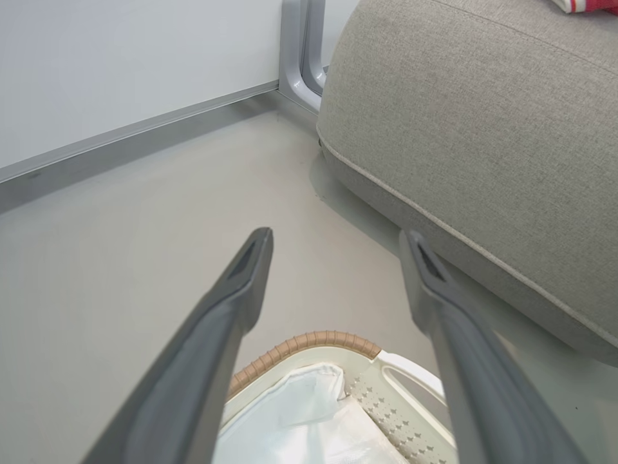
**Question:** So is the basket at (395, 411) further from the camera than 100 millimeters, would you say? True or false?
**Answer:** True

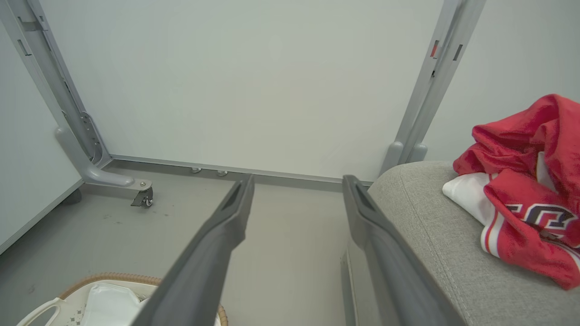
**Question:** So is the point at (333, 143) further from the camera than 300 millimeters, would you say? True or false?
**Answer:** True

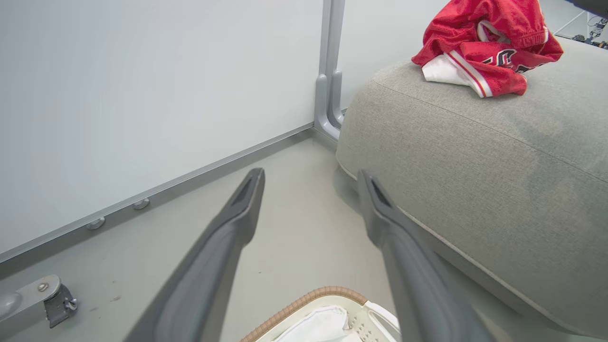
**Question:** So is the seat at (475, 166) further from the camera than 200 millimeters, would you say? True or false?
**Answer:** True

